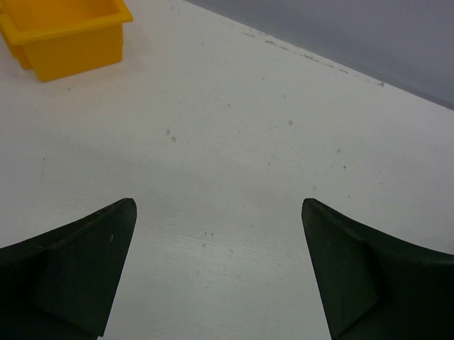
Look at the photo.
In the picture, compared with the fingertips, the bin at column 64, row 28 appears higher.
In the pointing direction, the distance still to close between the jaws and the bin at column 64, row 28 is 21.9 centimetres.
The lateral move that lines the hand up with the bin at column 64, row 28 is 16.3 centimetres left.
